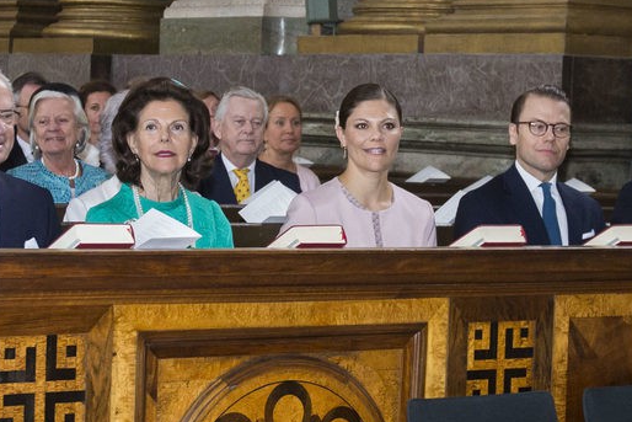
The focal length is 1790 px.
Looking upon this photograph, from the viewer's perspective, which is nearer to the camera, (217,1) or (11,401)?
(11,401)

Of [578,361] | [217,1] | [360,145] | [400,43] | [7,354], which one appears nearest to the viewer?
[7,354]

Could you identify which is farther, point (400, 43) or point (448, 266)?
point (400, 43)

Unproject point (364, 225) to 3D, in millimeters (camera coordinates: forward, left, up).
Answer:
(5765, -156, -47)

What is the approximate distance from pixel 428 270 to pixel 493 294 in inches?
9.5

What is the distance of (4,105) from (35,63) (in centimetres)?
901

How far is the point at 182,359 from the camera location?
426 centimetres

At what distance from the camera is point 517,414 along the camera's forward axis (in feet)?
15.1

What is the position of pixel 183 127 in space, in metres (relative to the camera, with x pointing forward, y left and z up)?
(5.58, 0.41, 0.26)

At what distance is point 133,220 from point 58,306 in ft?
3.15

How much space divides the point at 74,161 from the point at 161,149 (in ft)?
6.89

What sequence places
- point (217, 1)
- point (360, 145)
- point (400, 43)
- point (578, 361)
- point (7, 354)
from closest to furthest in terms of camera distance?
1. point (7, 354)
2. point (578, 361)
3. point (360, 145)
4. point (400, 43)
5. point (217, 1)

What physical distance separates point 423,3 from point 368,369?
23.2 feet

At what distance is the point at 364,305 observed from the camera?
4.52 metres

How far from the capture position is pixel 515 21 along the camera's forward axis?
10165 mm

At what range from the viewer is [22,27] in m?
15.2

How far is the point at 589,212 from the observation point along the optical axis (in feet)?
20.3

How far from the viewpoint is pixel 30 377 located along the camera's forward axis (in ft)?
13.3

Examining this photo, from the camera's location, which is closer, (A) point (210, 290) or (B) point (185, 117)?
(A) point (210, 290)

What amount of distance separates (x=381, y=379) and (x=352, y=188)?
135 cm

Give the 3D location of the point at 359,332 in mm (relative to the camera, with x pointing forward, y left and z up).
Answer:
(4507, -110, -306)

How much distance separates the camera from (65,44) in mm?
13763

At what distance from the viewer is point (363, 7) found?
11.7m
